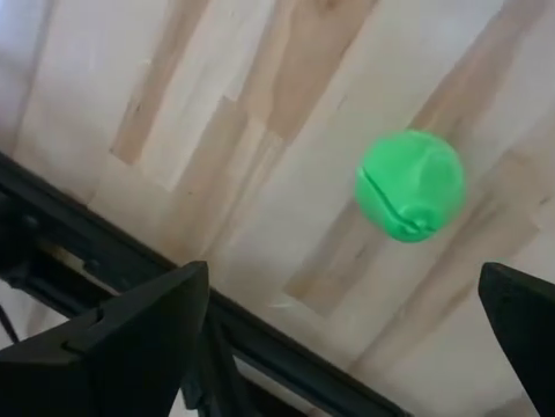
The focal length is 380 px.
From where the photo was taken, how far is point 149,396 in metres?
0.08

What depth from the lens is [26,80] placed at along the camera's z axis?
232 mm

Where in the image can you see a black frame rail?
(89, 289)

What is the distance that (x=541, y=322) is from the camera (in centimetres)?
7.7

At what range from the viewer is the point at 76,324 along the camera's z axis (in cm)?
7.1

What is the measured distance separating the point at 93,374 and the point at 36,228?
0.22 m

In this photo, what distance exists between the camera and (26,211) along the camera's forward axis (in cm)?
23.8

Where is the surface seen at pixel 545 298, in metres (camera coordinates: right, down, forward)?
(0.058, 0.020, 0.076)

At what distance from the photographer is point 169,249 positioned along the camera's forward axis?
0.838ft

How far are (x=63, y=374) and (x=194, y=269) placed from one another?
0.152 feet

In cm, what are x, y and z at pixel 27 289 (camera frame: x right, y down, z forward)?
(-16.8, 5.4, 26.7)

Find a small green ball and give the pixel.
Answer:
(409,184)

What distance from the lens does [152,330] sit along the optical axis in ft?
0.26

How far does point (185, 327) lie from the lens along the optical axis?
9.3 cm
